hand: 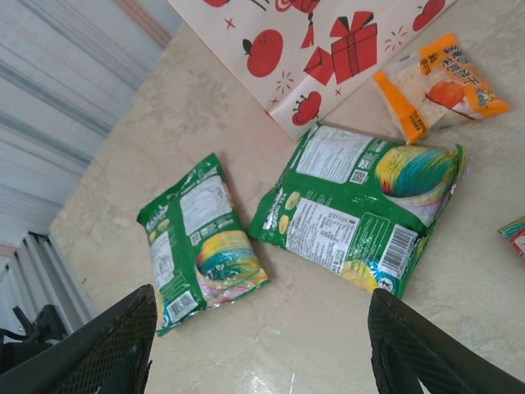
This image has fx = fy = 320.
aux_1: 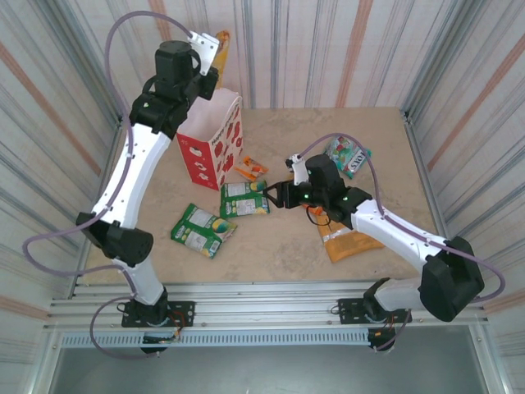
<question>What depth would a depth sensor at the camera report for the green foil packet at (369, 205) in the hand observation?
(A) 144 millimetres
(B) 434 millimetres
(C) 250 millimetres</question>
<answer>(C) 250 millimetres</answer>
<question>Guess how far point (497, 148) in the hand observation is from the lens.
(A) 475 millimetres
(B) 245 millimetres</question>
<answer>(B) 245 millimetres</answer>
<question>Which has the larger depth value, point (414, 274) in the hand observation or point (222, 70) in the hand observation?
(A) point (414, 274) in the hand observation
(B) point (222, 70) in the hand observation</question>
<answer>(B) point (222, 70) in the hand observation</answer>
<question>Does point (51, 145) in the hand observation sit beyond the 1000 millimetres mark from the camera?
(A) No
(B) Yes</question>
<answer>(A) No</answer>
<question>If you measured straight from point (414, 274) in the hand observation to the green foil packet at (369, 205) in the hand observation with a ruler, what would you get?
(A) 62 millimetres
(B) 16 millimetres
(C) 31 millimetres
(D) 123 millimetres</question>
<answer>(A) 62 millimetres</answer>
